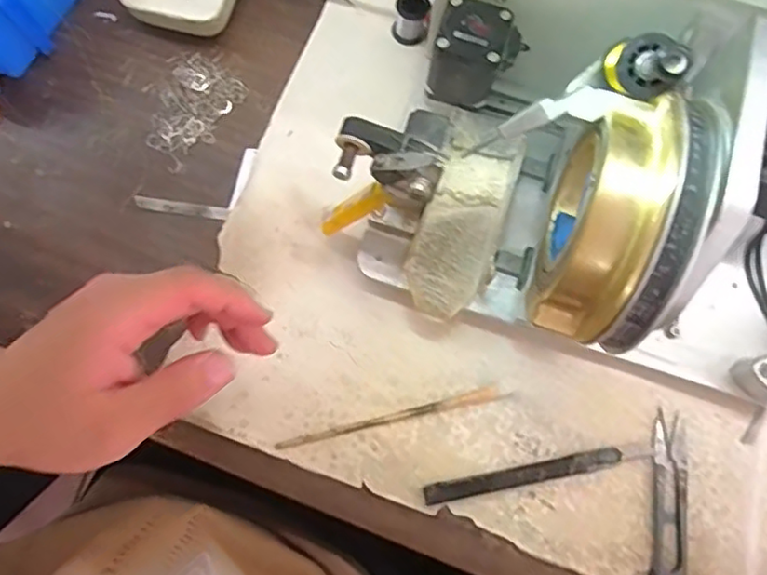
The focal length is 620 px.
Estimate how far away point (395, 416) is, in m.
0.407
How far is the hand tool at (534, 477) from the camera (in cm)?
39.7
